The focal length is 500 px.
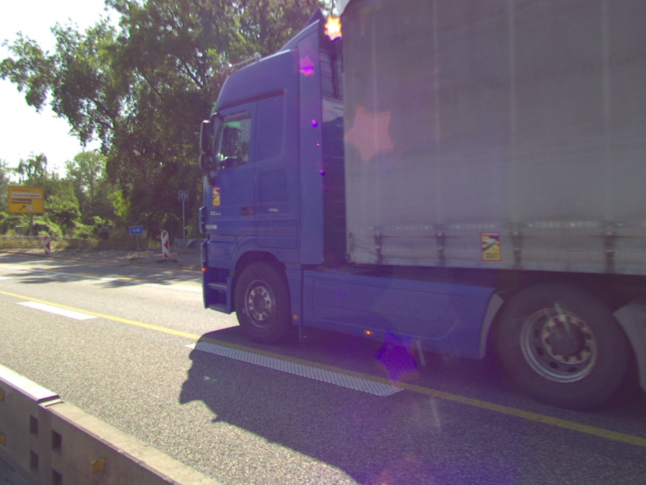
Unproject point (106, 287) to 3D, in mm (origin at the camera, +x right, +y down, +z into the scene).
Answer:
(-5776, 1150, 13490)

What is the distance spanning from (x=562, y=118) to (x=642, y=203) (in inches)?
32.8

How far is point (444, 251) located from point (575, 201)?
1253mm

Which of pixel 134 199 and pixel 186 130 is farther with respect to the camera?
pixel 134 199

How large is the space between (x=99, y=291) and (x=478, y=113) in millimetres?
10842

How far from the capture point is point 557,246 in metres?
3.97

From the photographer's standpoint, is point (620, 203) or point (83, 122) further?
point (83, 122)

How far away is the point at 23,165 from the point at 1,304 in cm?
5142

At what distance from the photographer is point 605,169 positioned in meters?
3.68

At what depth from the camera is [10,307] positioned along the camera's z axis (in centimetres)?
984

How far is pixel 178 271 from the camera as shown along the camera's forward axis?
17928mm

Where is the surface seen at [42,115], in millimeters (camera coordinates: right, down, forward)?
(-19827, -8710, 35264)

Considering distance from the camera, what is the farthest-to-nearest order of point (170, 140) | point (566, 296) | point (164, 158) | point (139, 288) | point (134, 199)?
1. point (134, 199)
2. point (164, 158)
3. point (170, 140)
4. point (139, 288)
5. point (566, 296)

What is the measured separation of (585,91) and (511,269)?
1475 millimetres

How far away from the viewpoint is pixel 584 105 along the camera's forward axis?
378cm

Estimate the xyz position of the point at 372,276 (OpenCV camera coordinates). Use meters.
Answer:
(0.51, 0.33, 5.17)

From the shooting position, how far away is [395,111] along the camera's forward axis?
16.1 feet

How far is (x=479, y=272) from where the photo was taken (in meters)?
5.30

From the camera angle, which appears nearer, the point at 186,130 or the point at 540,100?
the point at 540,100

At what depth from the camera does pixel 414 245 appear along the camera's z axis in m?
4.81

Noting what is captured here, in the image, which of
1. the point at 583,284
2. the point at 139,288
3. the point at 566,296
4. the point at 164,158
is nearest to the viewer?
the point at 566,296

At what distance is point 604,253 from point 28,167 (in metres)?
61.3

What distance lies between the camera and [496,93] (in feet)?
13.7
